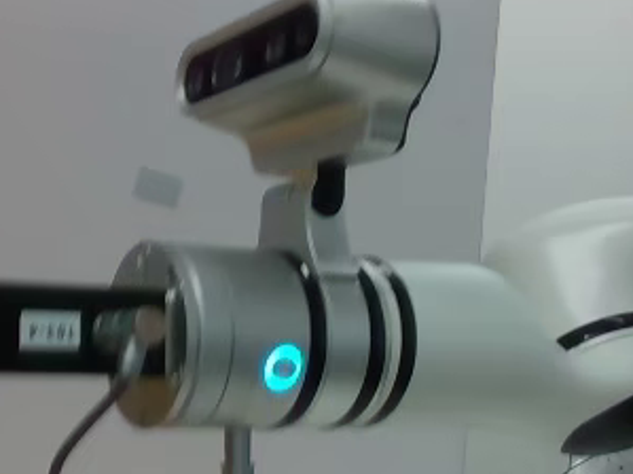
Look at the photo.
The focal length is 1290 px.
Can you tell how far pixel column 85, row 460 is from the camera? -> ~82.7 cm.
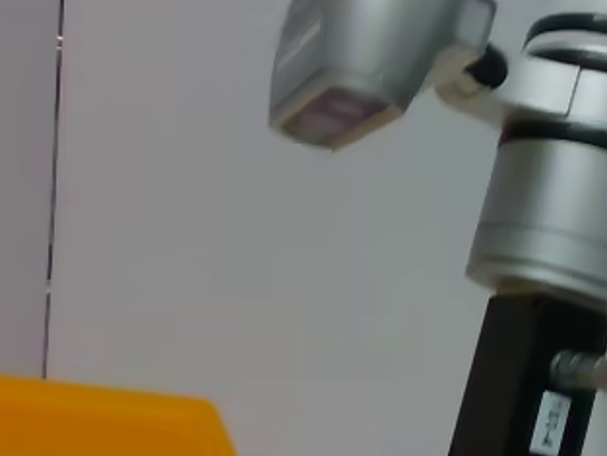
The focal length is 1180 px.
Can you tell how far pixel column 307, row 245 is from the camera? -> ~83.6 cm.
